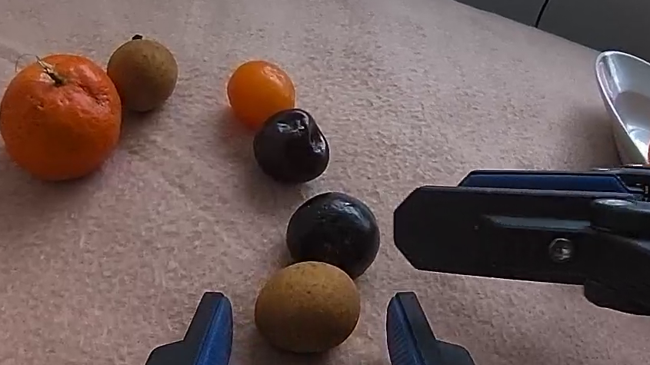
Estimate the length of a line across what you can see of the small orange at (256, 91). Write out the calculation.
Actual size ≈ 2.4 cm
Edge pixels: (231, 107), (287, 73)
Apparent size = √((287 - 231)² + (107 - 73)²) = 66 px
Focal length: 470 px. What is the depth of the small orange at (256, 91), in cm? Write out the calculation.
Depth = focal length · actual size / apparent size = 470 · 2.4 / 66 = 17.1 cm
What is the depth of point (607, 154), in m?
0.23
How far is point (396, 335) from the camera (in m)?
0.11
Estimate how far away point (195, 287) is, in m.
0.13
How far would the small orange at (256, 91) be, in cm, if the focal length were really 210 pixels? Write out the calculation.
Depth = focal length · actual size / apparent size = 210 · 2.4 / 66 = 7.6 cm
